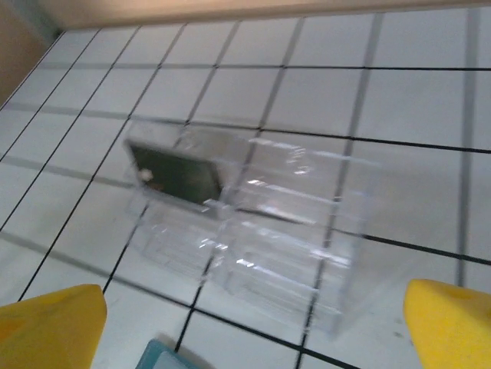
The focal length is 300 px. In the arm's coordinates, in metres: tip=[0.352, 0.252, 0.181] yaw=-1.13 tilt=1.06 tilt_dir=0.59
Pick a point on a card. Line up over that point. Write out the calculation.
Card: pixel (174, 173)
Going straight down, the gripper lands at: (310, 349)
Gap right in the image ≈ -0.084 m
Gap up in the image ≈ 0.122 m
Image right, in the arm's axes = (cos(yaw), sin(yaw)) = (cos(-1.13), sin(-1.13)) = (0.427, -0.904)
Image up, in the arm's axes = (-sin(yaw), cos(yaw)) = (0.904, 0.427)
Move = gap right × image right + gap up × image up = -0.084 × (0.427, -0.904) + 0.122 × (0.904, 0.427) = (0.074, 0.128) m
New position = tip + move = (0.352, 0.252) + (0.074, 0.128) = (0.426, 0.380) m
Length of the move = √(0.074² + 0.128²) = 0.148 m
Lined up already (within 0.02 m)? 0.148 ≥ 0.02, so no
